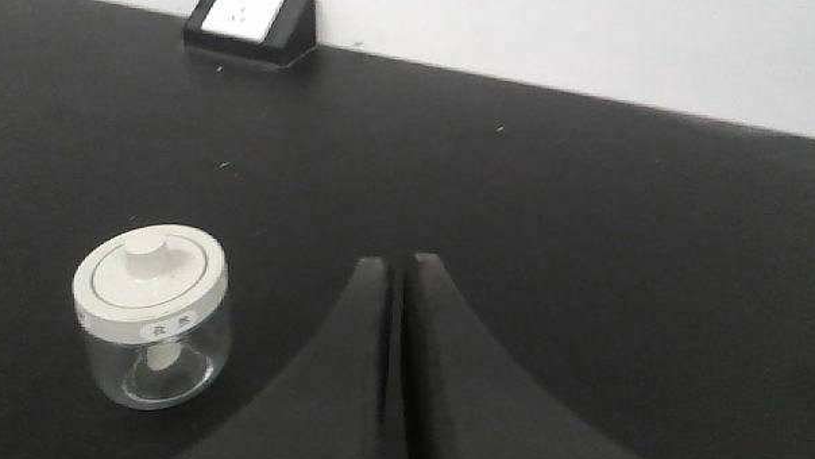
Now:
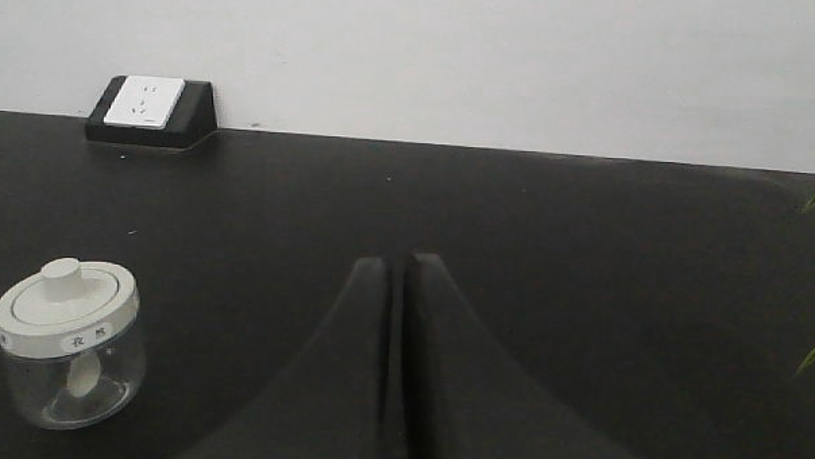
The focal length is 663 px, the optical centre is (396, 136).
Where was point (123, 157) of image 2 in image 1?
[220, 69]
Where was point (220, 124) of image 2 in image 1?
[320, 40]
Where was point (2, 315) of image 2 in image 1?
[81, 287]
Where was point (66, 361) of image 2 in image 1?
[146, 346]
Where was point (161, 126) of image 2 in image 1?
[260, 39]
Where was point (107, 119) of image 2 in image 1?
[205, 25]
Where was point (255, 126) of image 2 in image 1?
[357, 45]
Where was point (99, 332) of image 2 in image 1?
[182, 321]
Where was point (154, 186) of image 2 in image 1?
[249, 110]
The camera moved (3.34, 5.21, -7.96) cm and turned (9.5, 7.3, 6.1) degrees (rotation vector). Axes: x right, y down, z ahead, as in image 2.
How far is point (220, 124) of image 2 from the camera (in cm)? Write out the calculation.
In image 1: (320, 40)
Lens distortion: small
Without the rotation = (320, 40) rotated by (-9.5, -7.3, -6.1) degrees = (230, 163)
Disparity in y = 163 - 124 = 39 px
Pixels from centre = 163 - 136 = 27 px
Depth = (focal length * move down - pixels from centre * move ahead) / disparity = (663 * 5.21 - 27 * (-7.96)) / 39 = (3454.23 - (-214.92)) / 39 = 3669.15 / 39 = 94.1 cm
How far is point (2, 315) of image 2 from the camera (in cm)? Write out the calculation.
In image 1: (81, 287)
Lens distortion: small
Without the rotation = (81, 287) rotated by (-9.5, -7.3, -6.1) degrees = (-26, 468)
Disparity in y = 468 - 315 = 153 px
Pixels from centre = 468 - 136 = 332 px
Depth = (focal length * move down - pixels from centre * move ahead) / disparity = (663 * 5.21 - 332 * (-7.96)) / 153 = (3454.23 - (-2642.72)) / 153 = 6096.95 / 153 = 39.8 cm
